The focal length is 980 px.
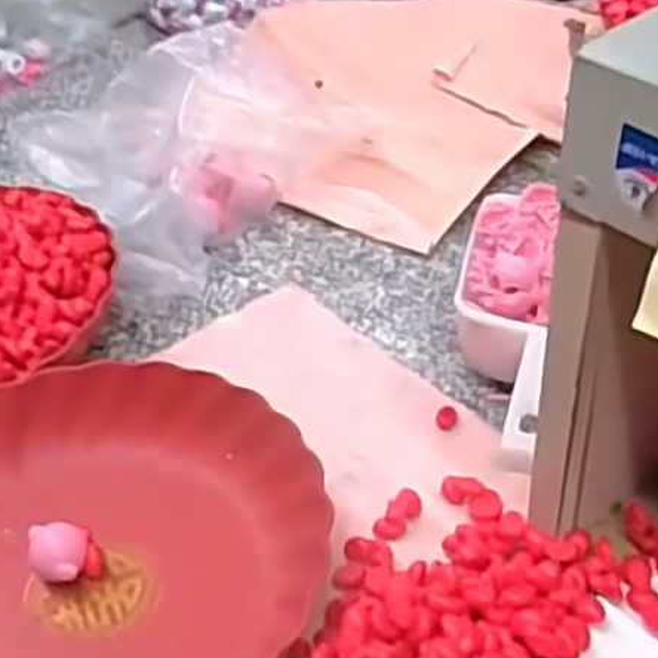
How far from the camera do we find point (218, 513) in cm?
53.4

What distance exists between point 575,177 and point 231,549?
0.893 feet

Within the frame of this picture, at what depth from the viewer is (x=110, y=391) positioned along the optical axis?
22.36 inches

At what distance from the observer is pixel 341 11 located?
3.300 ft

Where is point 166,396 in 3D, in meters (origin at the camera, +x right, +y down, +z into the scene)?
(-0.094, 0.039, 0.566)

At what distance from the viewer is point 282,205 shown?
75.3cm

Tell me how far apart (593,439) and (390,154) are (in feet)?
1.31

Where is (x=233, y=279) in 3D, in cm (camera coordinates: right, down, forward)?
(-6.9, -3.6, 70.6)

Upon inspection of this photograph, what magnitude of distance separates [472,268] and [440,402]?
8.6cm

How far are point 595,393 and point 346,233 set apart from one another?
13.61 inches

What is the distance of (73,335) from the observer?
23.66 inches

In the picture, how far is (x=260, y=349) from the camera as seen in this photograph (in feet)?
2.12

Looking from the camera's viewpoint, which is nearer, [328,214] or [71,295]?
[71,295]

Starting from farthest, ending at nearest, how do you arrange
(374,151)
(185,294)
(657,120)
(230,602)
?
(374,151) > (185,294) > (230,602) > (657,120)

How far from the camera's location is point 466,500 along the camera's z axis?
0.53 meters

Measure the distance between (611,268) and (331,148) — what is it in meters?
0.44

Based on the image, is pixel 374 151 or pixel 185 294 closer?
pixel 185 294

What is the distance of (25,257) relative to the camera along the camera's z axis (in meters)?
0.63

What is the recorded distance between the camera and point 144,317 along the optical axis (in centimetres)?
68.0

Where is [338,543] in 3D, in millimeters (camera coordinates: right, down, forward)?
(5, 114, 520)

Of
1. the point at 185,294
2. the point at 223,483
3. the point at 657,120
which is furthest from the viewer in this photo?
the point at 185,294

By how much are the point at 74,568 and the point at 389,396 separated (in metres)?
0.21

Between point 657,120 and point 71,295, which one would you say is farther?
point 71,295
